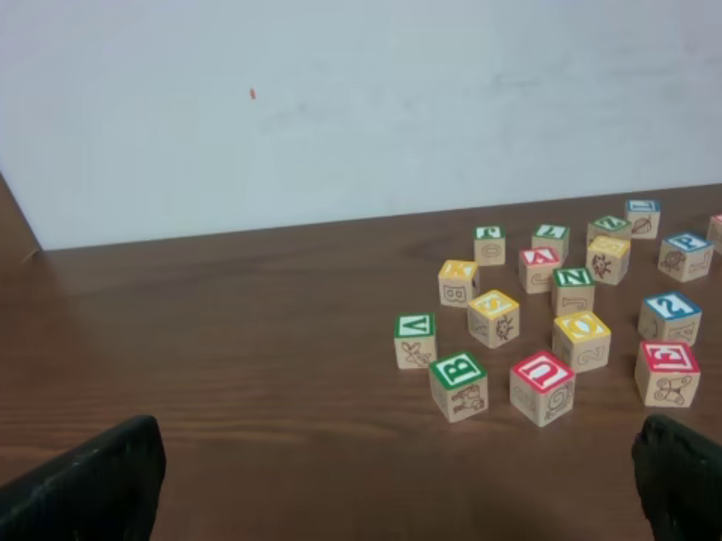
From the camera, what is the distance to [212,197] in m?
0.64

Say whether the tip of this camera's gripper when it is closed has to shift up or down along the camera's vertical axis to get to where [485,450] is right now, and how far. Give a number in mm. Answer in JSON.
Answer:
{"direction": "down", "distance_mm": 78}

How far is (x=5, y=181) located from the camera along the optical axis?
2.147 feet

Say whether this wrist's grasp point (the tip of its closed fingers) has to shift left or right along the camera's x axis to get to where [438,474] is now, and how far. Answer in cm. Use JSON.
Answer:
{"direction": "right", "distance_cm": 4.1}

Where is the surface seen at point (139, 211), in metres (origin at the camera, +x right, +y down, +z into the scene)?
(-0.289, -0.078, 0.659)

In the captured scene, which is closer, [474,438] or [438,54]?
[474,438]

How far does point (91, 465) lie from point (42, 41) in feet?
2.11

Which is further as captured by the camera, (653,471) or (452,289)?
(452,289)

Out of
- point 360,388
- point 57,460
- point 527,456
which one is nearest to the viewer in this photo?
point 57,460

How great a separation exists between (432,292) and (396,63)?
263mm

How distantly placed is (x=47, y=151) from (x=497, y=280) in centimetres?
56.7

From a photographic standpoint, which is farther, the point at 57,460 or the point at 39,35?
the point at 39,35

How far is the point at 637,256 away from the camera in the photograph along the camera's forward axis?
454mm

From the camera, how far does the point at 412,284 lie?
476mm

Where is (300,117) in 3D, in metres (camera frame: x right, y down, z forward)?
(-0.070, -0.179, 0.578)

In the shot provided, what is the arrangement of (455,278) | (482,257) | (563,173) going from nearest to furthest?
1. (455,278)
2. (482,257)
3. (563,173)

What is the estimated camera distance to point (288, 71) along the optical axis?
1.817ft

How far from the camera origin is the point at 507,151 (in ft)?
1.88

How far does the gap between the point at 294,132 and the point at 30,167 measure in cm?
34.3

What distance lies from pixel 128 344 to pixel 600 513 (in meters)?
0.41

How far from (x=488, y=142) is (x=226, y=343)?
0.37 metres

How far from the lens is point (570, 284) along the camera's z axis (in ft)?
1.25

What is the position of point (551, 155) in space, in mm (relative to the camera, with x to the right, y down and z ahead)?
(228, -138, 569)

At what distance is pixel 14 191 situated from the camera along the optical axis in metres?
0.66

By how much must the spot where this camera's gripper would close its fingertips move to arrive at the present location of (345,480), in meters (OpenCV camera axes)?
(-0.015, 0.093, 0.202)

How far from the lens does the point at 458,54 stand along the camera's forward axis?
1.727ft

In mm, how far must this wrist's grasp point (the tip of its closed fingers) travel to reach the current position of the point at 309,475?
233
